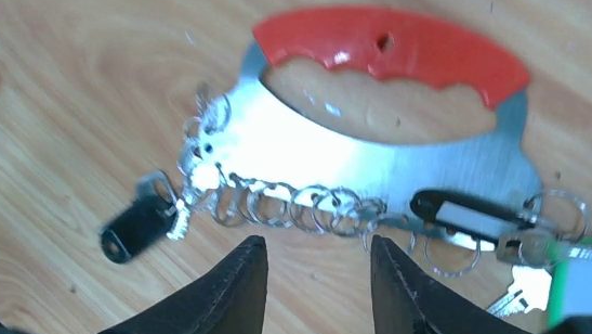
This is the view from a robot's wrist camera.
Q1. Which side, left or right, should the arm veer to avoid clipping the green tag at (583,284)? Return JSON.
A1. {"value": "left"}

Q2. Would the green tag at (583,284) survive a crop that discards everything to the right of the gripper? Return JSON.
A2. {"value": "no"}

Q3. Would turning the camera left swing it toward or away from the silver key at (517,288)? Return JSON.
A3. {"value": "away from"}

